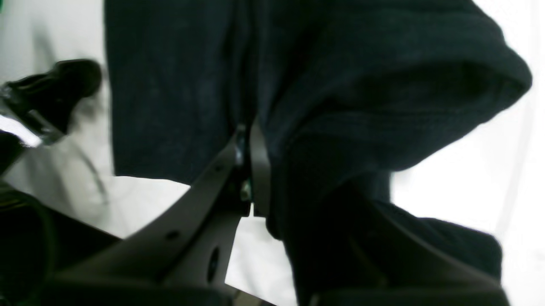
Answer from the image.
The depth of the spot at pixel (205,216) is 63 millimetres.
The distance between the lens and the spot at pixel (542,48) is 151 millimetres.
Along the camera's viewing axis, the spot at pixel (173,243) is 54 millimetres out.
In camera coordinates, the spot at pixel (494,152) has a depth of 172 millimetres.
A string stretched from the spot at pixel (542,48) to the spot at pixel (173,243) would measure 242 millimetres.
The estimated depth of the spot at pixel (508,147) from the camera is 169 millimetres.
